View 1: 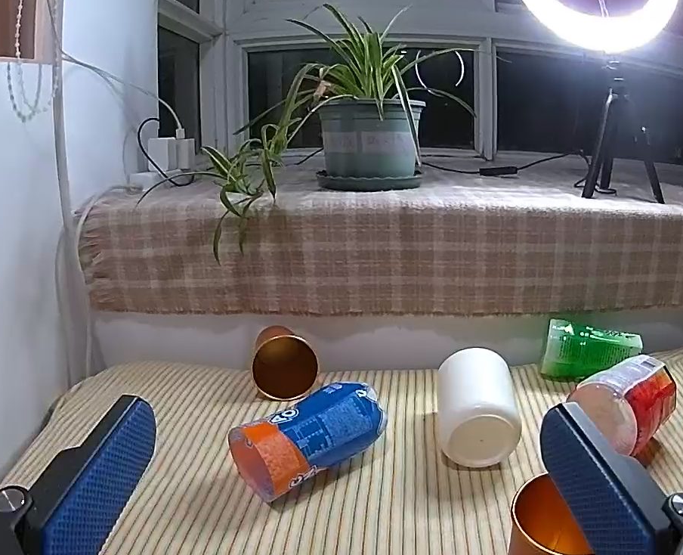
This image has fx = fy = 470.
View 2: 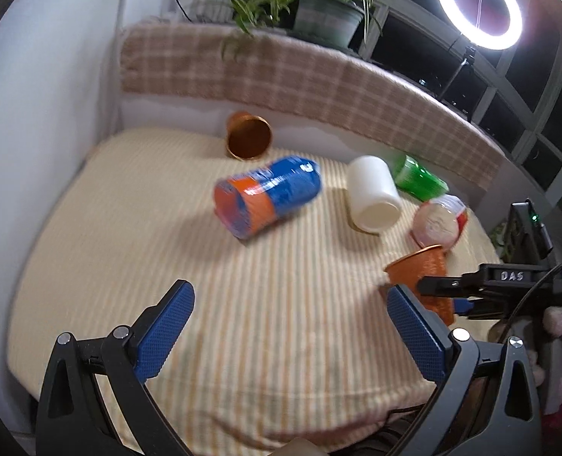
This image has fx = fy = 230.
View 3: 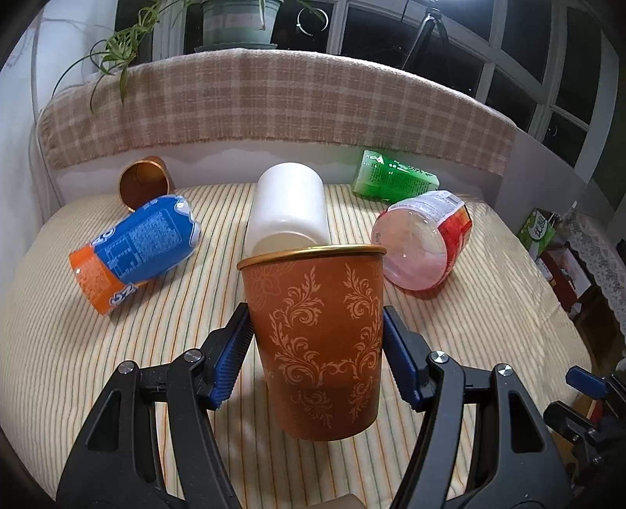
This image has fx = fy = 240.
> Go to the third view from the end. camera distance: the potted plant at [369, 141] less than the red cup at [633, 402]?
No.
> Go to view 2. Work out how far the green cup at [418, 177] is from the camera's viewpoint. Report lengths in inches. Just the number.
15.2
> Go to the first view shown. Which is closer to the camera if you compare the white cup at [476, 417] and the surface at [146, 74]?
white cup at [476, 417]
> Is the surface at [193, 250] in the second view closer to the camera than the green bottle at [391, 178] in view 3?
Yes.
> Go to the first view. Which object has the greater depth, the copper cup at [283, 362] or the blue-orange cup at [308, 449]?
copper cup
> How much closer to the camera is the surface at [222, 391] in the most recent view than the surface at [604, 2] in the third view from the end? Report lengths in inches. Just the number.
16.5
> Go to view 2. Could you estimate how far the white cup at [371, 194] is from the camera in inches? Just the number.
10.6
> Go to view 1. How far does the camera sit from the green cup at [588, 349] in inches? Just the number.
18.0
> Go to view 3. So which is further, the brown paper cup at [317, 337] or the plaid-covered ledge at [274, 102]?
plaid-covered ledge
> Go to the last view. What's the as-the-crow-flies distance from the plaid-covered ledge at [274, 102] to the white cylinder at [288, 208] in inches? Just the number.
7.5
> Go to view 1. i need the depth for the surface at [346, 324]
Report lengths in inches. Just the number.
21.5
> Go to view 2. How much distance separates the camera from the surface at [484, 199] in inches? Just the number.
20.8
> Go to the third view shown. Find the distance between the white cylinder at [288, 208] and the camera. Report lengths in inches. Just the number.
7.2
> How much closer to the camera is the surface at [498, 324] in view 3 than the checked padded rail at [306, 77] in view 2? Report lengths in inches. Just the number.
5.0
